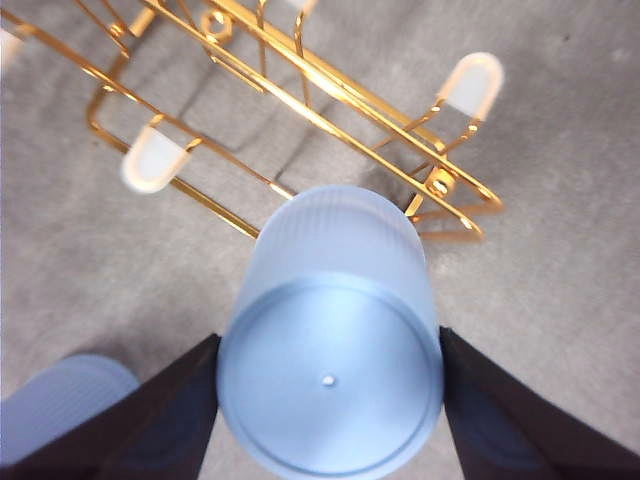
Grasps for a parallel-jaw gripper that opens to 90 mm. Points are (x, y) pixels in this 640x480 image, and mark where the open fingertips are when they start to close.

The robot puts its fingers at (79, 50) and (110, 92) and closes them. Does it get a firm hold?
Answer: No

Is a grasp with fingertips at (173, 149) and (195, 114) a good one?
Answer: No

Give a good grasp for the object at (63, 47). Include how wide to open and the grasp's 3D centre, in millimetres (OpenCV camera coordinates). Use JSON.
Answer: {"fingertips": [[87, 93], [112, 56]], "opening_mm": 28, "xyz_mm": [-140, -101, 278]}

